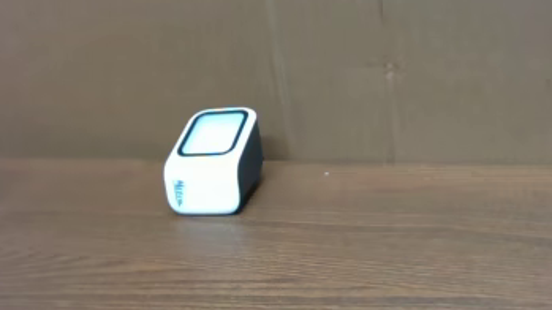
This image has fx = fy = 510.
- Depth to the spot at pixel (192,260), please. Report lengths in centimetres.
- Its depth is about 50.3 centimetres.
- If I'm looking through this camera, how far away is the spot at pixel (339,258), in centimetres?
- Depth: 45.9 centimetres.
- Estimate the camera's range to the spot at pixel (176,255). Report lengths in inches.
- The camera is 20.4 inches from the spot at pixel (176,255).
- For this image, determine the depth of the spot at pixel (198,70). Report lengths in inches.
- It's 28.6 inches away.
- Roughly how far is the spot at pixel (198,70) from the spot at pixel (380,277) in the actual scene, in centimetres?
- About 42.1 centimetres apart.
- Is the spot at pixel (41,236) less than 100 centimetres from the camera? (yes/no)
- Yes
